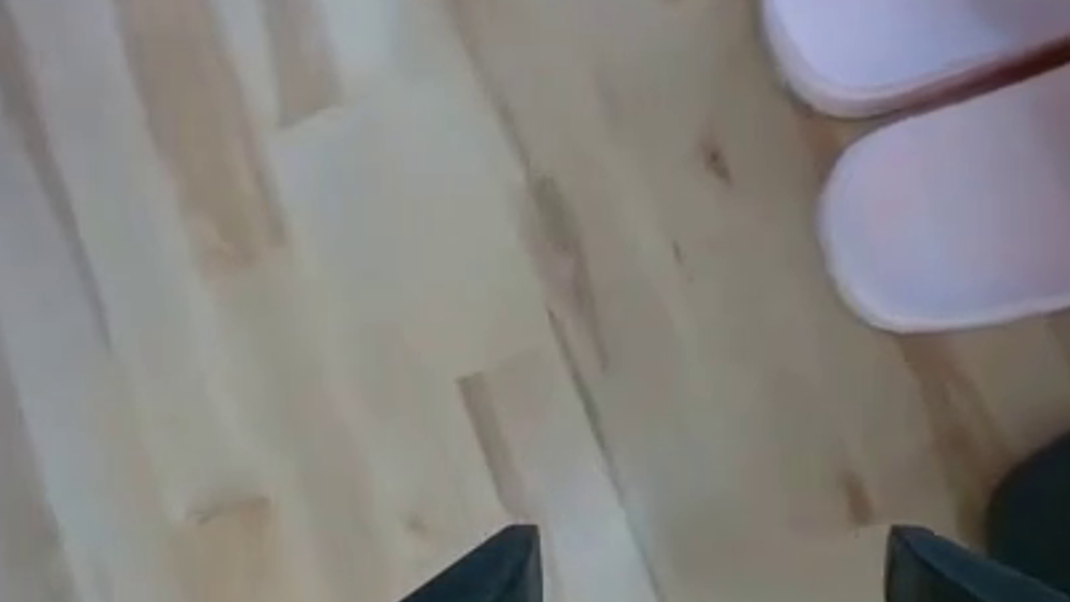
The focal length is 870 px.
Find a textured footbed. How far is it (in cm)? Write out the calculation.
Pixel: (996, 209)
Opposite edges: (963, 106), (1034, 312)
Span in the image = √((1034 − 963)² + (312 − 106)²) = 218 px
Real span ≈ 8.0 cm
Depth = focal length × real span ÷ span in the image = 870 × 8.0 ÷ 218 = 31.9 cm
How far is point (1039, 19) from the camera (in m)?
0.32
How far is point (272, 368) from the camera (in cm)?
35.6
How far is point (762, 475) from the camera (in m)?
0.34
